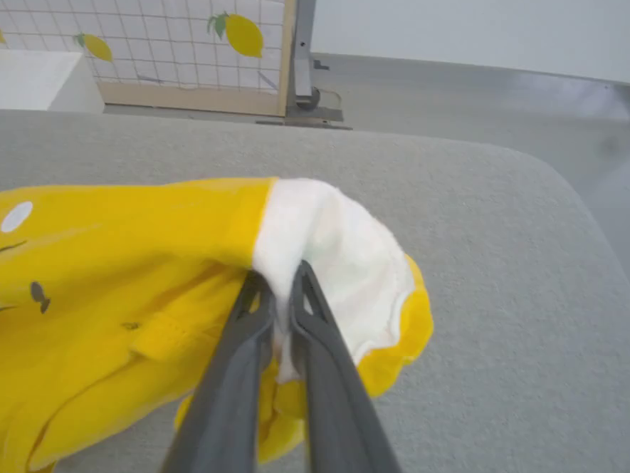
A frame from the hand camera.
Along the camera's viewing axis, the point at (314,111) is 90.8 cm out.
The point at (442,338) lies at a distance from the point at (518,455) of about 8.4 cm.
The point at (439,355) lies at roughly 26.0 cm from the camera.
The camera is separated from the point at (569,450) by 24.9 cm.
